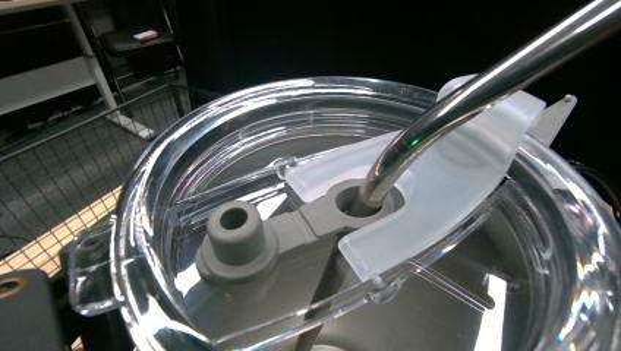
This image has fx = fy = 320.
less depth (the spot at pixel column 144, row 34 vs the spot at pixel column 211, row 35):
the spot at pixel column 211, row 35
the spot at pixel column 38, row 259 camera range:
0.38 m
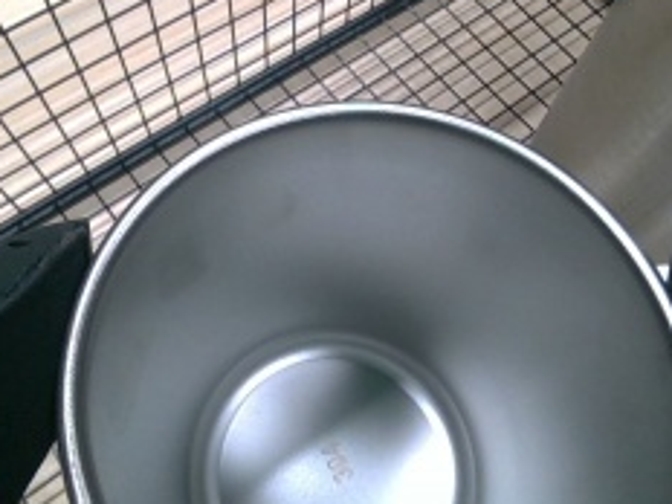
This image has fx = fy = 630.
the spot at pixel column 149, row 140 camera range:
0.22 m
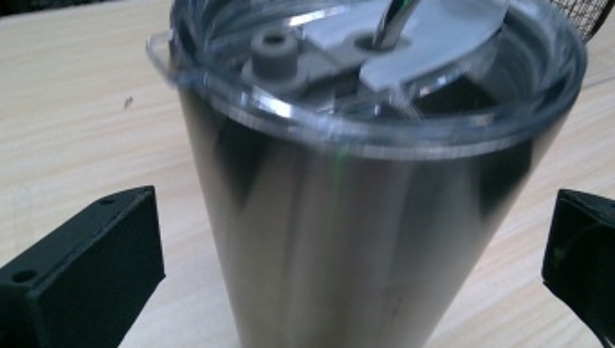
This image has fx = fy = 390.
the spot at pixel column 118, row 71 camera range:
0.37 m
